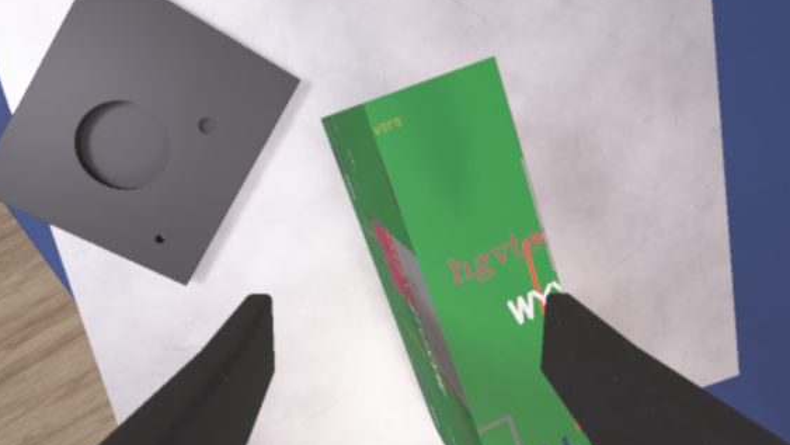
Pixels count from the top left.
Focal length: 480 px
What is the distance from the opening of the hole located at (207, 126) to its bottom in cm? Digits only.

0.4

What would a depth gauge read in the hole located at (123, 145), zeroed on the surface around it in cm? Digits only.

0.9

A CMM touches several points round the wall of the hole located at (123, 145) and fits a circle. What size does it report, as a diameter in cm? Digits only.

4.6

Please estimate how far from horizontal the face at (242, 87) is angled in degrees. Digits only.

0

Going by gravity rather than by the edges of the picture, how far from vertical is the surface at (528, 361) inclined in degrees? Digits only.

90

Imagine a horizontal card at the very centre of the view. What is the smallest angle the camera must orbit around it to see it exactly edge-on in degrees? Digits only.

73

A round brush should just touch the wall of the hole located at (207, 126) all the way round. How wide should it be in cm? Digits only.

0.9

